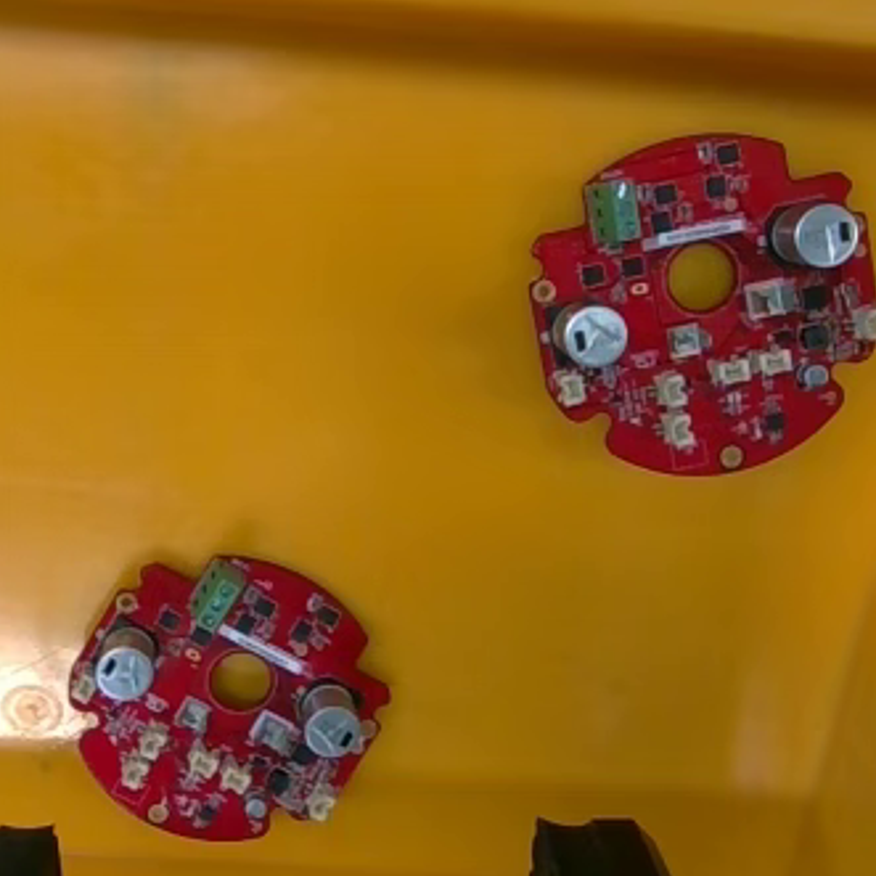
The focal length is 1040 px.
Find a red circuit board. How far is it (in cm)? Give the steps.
Location: (752, 377)
Opposite edges: (539, 335), (873, 275)
Size in pixels = sqrt((873 - 539)^2 + (335 - 275)^2) = 339 px
Physical size: about 9.1 cm
Depth = focal length * physical size / size in pixels = 1040 * 9.1 / 339 = 27.9 cm
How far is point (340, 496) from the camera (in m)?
0.30
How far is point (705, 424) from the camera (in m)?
0.28
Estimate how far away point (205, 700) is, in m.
0.31
